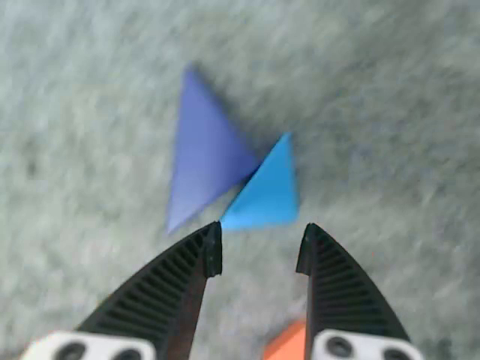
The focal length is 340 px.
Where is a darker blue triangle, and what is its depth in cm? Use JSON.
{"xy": [202, 153], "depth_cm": 13.5}
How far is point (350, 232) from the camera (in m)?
0.144
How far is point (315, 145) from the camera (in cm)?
14.0
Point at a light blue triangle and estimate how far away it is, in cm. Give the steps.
Location: (266, 192)
Edges: (252, 177), (297, 211)
Size in pixels = sqrt((297 - 252)**2 + (211 - 177)**2) = 56 px
Actual size ~ 2.3 cm
Depth = focal length * actual size / size in pixels = 340 * 2.3 / 56 = 14.0 cm
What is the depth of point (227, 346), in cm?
15.7
